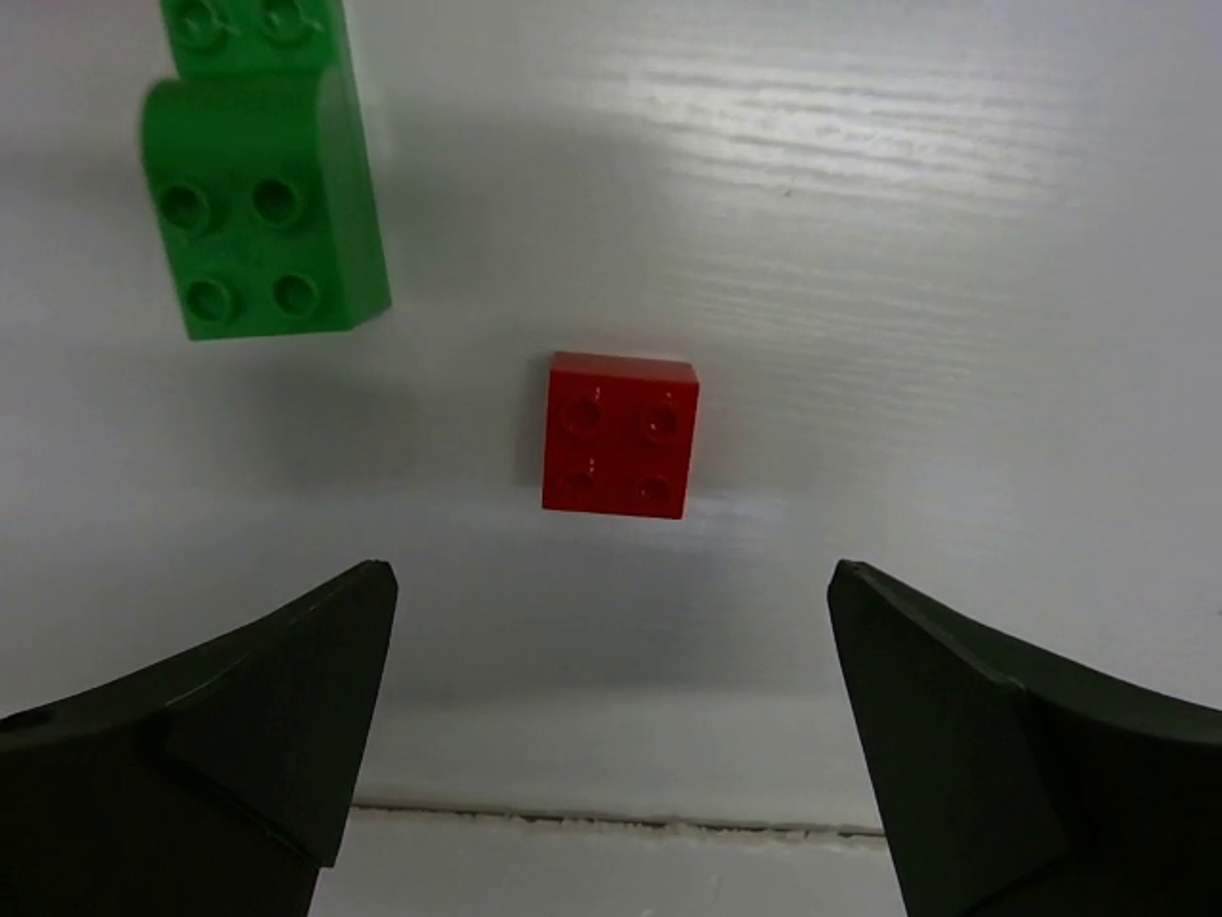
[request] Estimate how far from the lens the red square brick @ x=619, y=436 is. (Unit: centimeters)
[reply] 15.9 centimeters
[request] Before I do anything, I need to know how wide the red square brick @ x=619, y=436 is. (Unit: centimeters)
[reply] 3.1 centimeters
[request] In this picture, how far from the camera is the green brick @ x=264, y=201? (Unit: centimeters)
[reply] 13.0 centimeters
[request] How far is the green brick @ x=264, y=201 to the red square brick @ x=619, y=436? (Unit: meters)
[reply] 0.079 meters
